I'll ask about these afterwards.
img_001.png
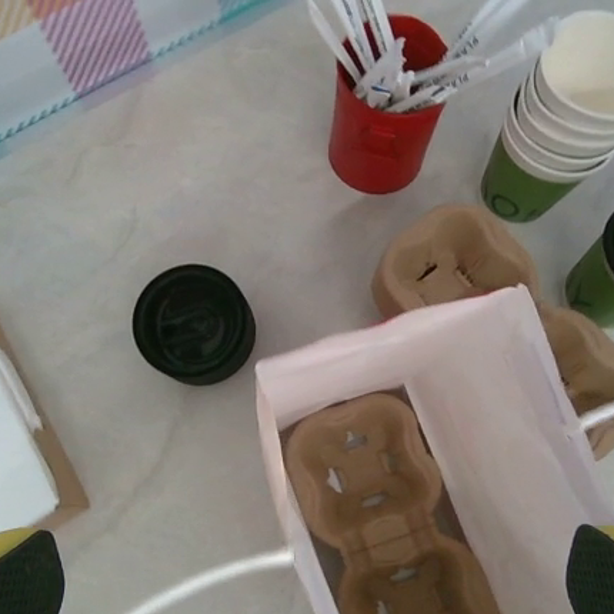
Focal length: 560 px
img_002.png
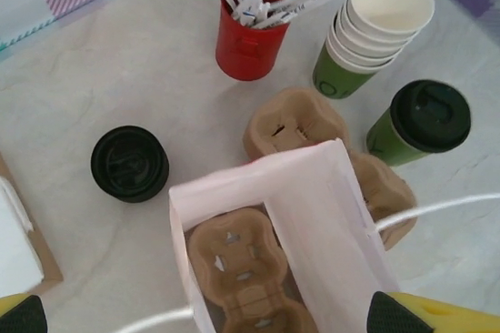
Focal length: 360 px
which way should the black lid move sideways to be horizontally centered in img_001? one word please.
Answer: Right
